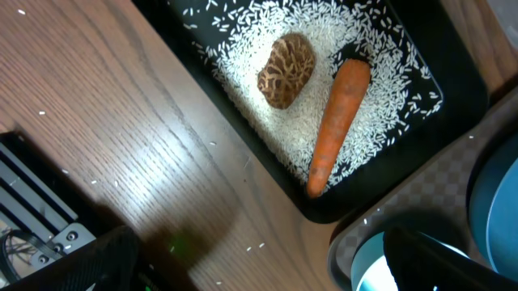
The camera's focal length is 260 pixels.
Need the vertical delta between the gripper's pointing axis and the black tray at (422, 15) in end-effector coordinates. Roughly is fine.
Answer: Should be 7 cm up.
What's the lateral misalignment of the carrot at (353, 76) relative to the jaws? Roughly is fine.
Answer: 8 cm to the right or so.
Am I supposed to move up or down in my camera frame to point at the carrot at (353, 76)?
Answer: Nudge it up.
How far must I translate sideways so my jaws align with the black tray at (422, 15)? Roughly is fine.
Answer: Close to 13 cm to the right.
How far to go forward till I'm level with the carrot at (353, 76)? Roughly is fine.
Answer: 15 cm from the fingertips.
